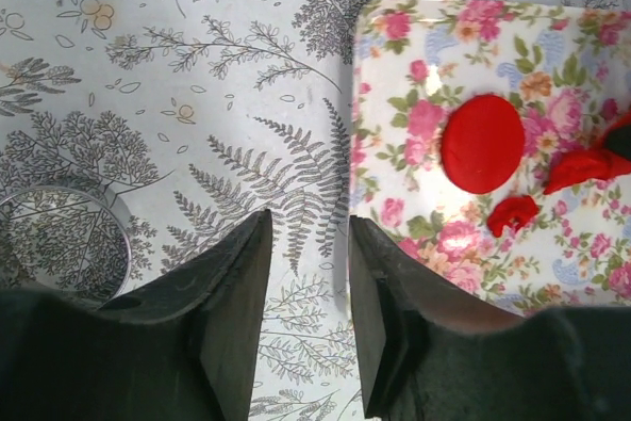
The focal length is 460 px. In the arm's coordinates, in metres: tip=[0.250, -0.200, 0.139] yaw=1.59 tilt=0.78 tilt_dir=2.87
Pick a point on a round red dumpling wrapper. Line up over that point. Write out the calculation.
Round red dumpling wrapper: pixel (484, 128)
Where the gripper would land: (250, 173)
Error right in the picture ≈ 0.153 m
Error up in the picture ≈ 0.025 m
Picture right, in the arm's axes = (cos(yaw), sin(yaw)) = (cos(1.59), sin(1.59)) = (-0.019, 1.000)
Picture up, in the arm's axes = (-sin(yaw), cos(yaw)) = (-1.000, -0.019)
Move = error right · picture right + error up · picture up = 0.153 · (-0.019, 1.000) + 0.025 · (-1.000, -0.019) = (-0.028, 0.153) m
New position = tip + move = (0.250, -0.200) + (-0.028, 0.153) = (0.222, -0.047) m
Distance to move = √((-0.028)² + 0.153²) = 0.156 m
Lined up before moving (within 0.02 m)? 0.156 ≥ 0.02, so no
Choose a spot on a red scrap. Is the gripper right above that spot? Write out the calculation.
Red scrap: pixel (515, 210)
Where the gripper would land: (250, 173)
Error right in the picture ≈ 0.180 m
Error up in the picture ≈ -0.031 m
Picture right, in the arm's axes = (cos(yaw), sin(yaw)) = (cos(1.59), sin(1.59)) = (-0.019, 1.000)
Picture up, in the arm's axes = (-sin(yaw), cos(yaw)) = (-1.000, -0.019)
Move = error right · picture right + error up · picture up = 0.180 · (-0.019, 1.000) + (-0.031) · (-1.000, -0.019) = (0.028, 0.181) m
New position = tip + move = (0.250, -0.200) + (0.028, 0.181) = (0.278, -0.019) m
Distance to move = √(0.028² + 0.181²) = 0.183 m
Lined up (within 0.02 m)? 0.183 ≥ 0.02, so no
